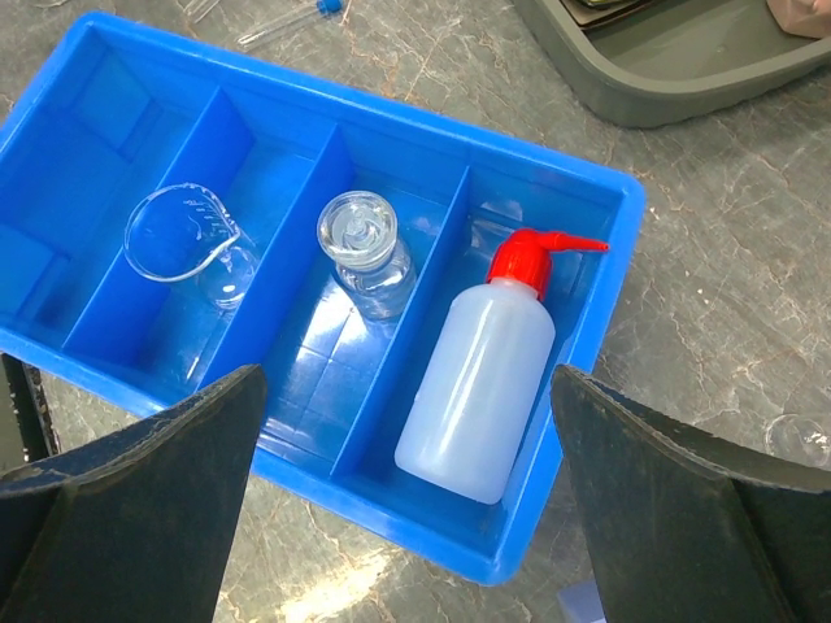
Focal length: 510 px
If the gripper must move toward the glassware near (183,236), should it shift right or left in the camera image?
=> left
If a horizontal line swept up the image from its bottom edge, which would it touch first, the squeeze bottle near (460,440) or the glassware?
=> the squeeze bottle
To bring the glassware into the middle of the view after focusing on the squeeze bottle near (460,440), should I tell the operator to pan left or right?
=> left
